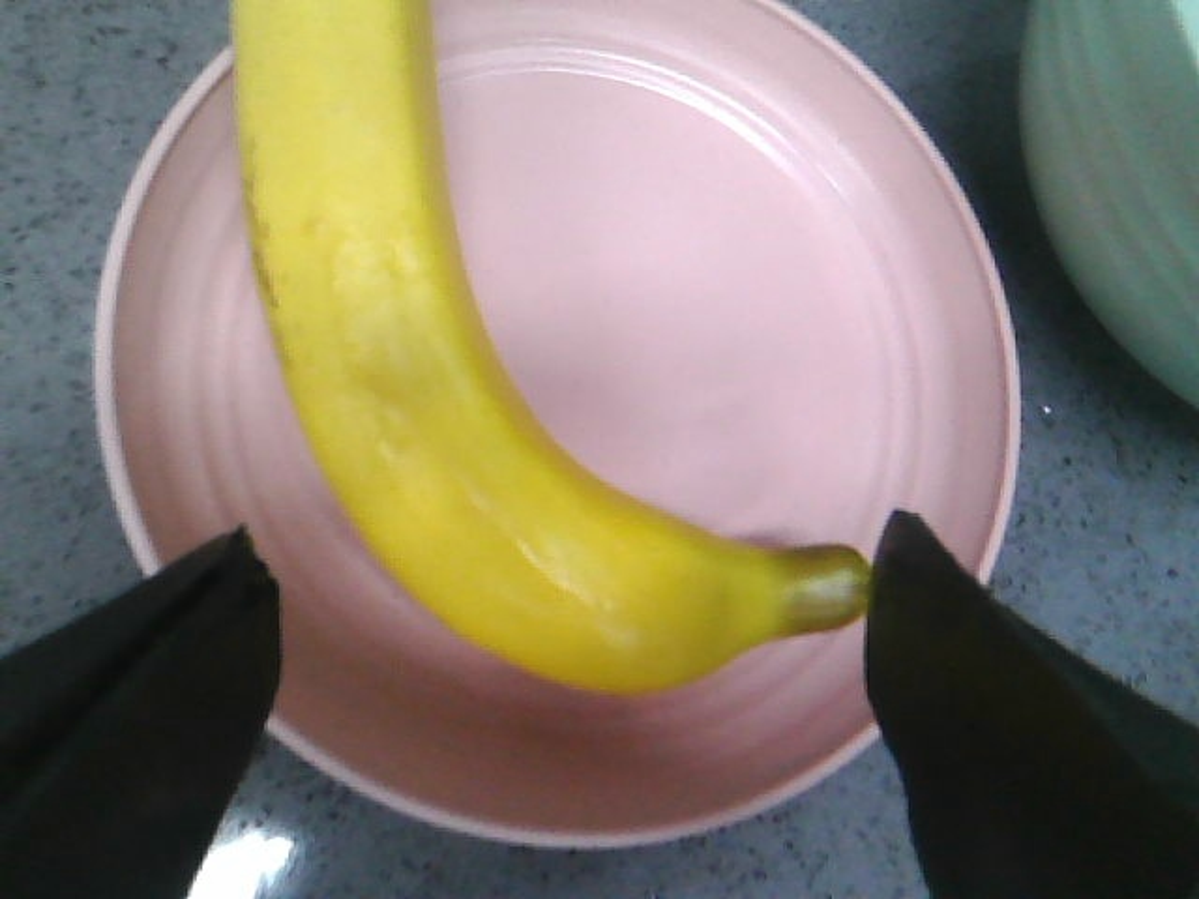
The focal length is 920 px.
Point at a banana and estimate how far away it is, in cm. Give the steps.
Position in the image: (431, 433)
Endpoints: (236, 69), (710, 671)
Size in the image = sqrt((710 - 236)^2 + (671 - 69)^2) = 766 px
True size ≈ 13.9 cm
Depth = focal length * true size / size in the image = 920 * 13.9 / 766 = 16.7 cm
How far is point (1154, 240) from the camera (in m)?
0.18
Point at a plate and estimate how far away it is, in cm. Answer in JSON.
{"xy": [752, 281], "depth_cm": 22.7}
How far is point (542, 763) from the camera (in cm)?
17.9
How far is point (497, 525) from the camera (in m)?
0.16
